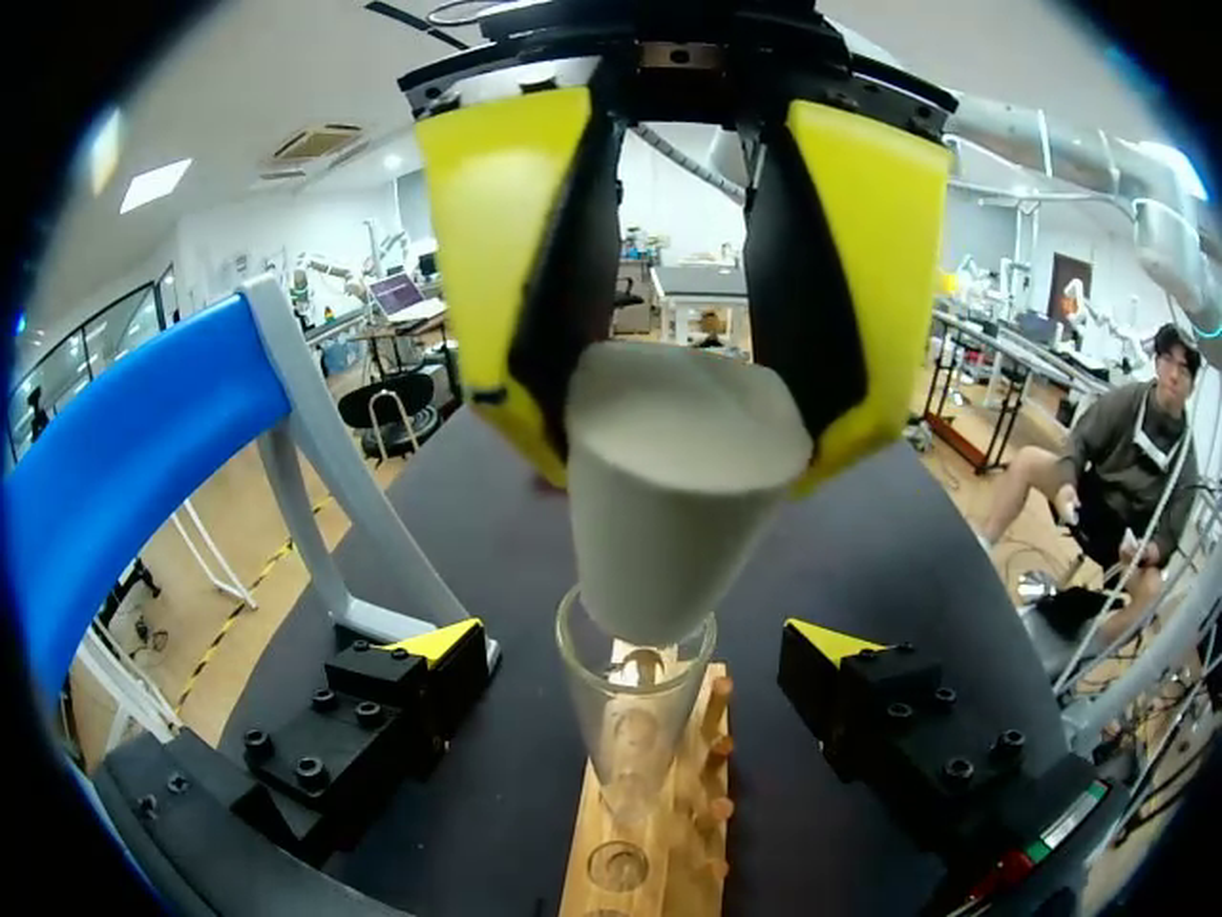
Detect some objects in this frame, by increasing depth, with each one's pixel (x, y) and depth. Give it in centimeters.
white table: [678, 291]; 154.4 cm
laptop: [398, 297]; 172.6 cm
white table: [316, 337]; 207.7 cm

